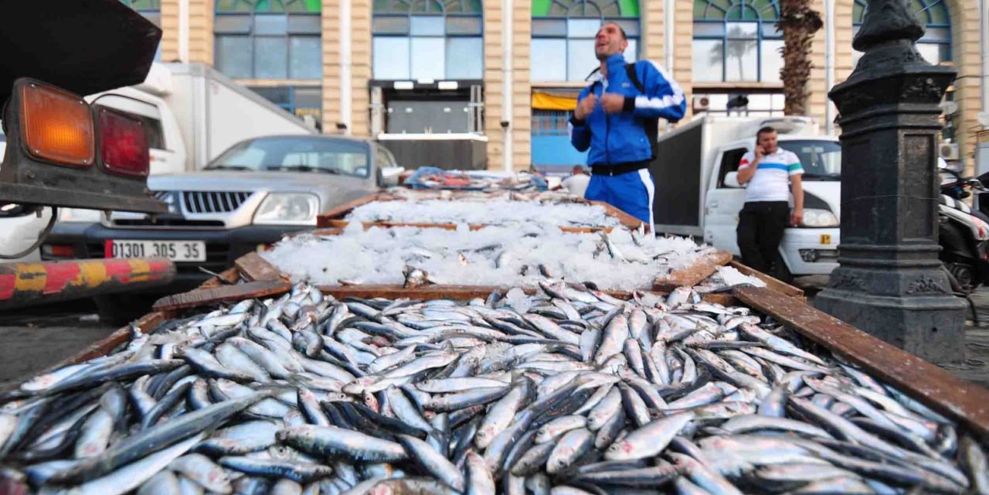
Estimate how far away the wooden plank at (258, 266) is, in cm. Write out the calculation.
Edges: (248, 253), (287, 282)
True size ≈ 25.5 cm
Size in pixels = √((287 - 248)² + (282 - 253)²) = 49 px
Focal length ≈ 550 px
Distance from the camera = focal length × true size / size in pixels = 550 × 25.5 / 49 = 286.2 cm
